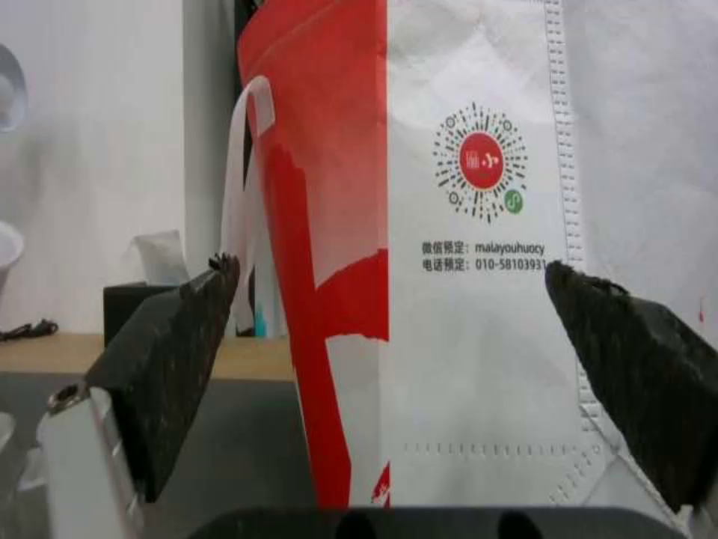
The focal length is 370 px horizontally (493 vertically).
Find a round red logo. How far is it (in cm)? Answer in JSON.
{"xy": [479, 154], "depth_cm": 18.1}
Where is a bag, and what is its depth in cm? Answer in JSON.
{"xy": [415, 182], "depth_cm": 17.9}
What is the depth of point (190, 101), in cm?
87.0
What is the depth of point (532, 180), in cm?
18.0
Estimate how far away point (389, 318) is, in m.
0.175
